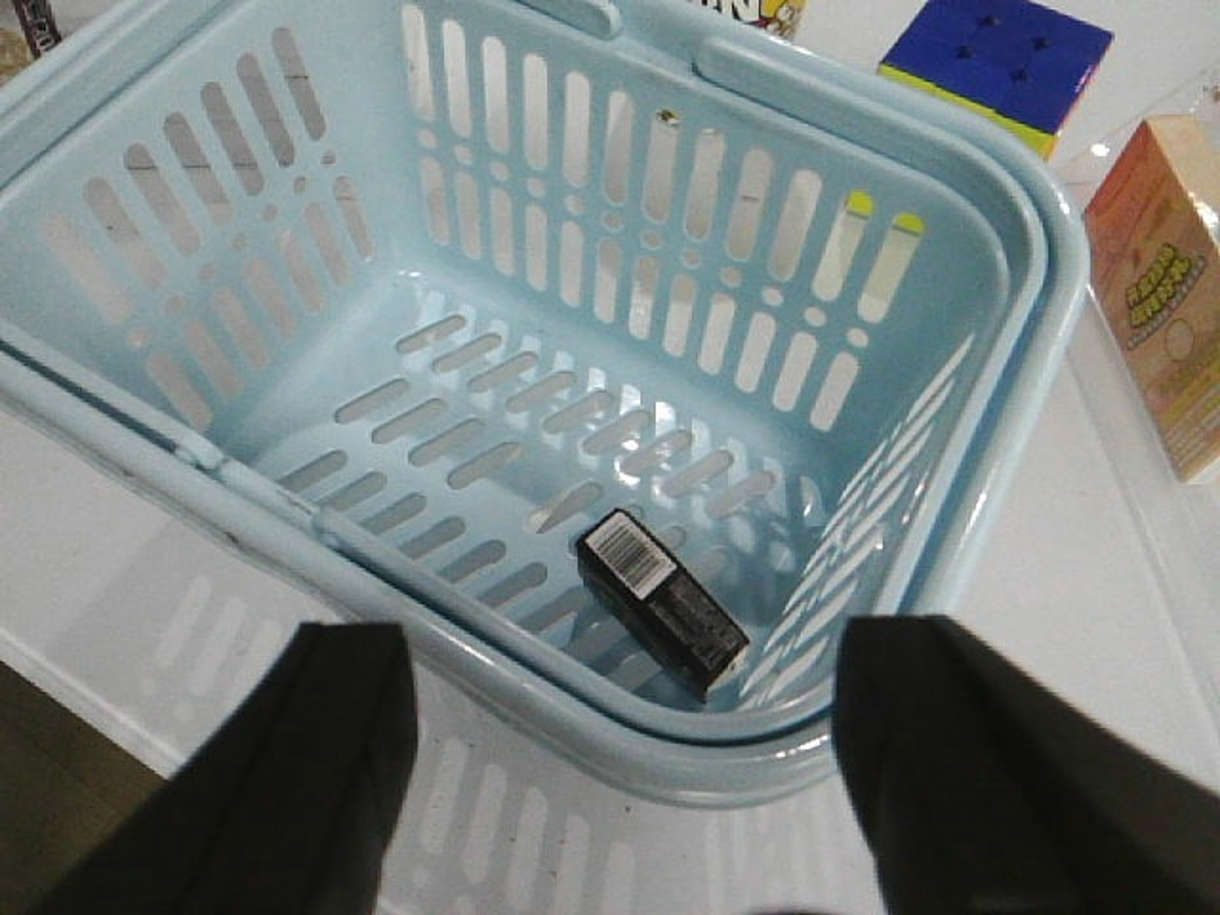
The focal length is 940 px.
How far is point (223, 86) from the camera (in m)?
0.346
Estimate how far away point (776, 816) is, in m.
0.369
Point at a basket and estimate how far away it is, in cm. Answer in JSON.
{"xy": [954, 574], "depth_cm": 22.2}
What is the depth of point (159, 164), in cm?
33.5
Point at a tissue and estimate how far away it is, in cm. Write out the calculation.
Pixel: (662, 597)
Opposite edges: (589, 528), (725, 672)
Size in pixels = √((725 − 589)² + (672 − 528)²) = 198 px
Real size ≈ 7.3 cm
Depth = focal length × real size ÷ size in pixels = 940 × 7.3 ÷ 198 = 34.7 cm
